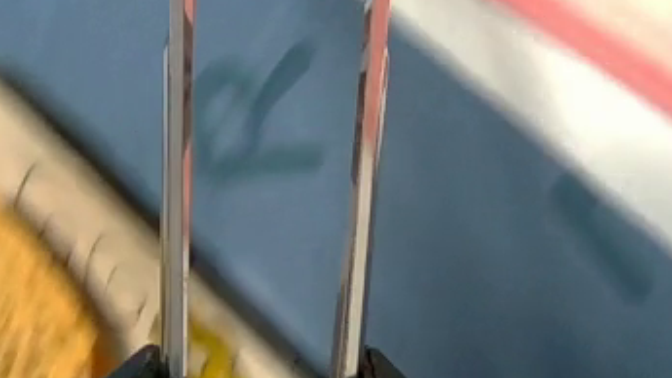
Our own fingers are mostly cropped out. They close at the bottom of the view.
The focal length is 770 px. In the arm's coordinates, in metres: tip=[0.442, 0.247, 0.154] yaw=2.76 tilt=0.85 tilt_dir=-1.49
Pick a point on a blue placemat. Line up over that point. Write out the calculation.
Blue placemat: pixel (534, 314)
Going straight down, the gripper lands at: (443, 280)
Error right in the picture ≈ 0.030 m
Error up in the picture ≈ -0.008 m
Picture right, in the arm's axes = (cos(yaw), sin(yaw)) = (cos(2.76), sin(2.76)) = (-0.928, 0.372)
Picture up, in the arm's axes = (-sin(yaw), cos(yaw)) = (-0.372, -0.928)
Move = error right · picture right + error up · picture up = 0.030 · (-0.928, 0.372) + (-0.008) · (-0.372, -0.928) = (-0.025, 0.019) m
Target = tip + move = (0.442, 0.247) + (-0.025, 0.019) = (0.417, 0.266) m
Length of the move = √((-0.025)² + 0.019²) = 0.031 m
Lined up before the move (within 0.02 m)? 0.031 ≥ 0.02, so no
